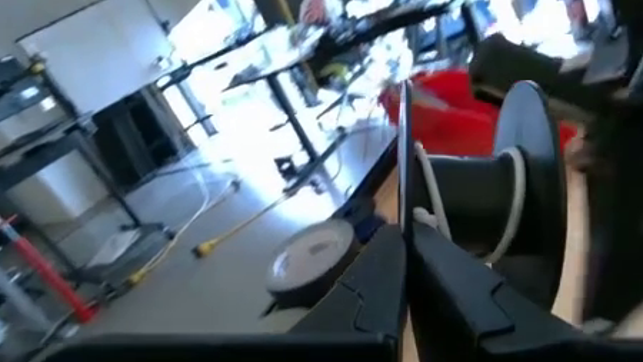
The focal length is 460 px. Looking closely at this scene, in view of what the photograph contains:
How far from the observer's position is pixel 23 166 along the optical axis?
2854 mm

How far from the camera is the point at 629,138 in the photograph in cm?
16.6

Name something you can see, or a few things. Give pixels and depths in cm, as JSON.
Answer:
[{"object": "black spool", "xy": [532, 182], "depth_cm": 12.4}]

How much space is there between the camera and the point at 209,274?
262.8 centimetres

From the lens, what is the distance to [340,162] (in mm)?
3181

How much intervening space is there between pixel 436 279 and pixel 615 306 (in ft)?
0.45

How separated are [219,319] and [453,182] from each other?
2.19 metres

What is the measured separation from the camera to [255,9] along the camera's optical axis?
4073 mm

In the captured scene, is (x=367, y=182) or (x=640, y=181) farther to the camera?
(x=367, y=182)

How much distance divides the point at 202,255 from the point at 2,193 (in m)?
1.16

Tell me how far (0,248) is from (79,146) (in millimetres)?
735

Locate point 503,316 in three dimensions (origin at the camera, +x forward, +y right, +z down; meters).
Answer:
(0.061, 0.025, 0.018)

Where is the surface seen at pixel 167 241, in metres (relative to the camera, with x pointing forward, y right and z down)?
(3.374, -1.079, 0.424)

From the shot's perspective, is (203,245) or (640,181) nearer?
(640,181)

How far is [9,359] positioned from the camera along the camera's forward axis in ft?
8.88

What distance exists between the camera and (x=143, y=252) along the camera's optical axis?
3.30 meters

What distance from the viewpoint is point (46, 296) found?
3.15 metres

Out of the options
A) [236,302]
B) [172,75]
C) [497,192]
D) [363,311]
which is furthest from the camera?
[172,75]
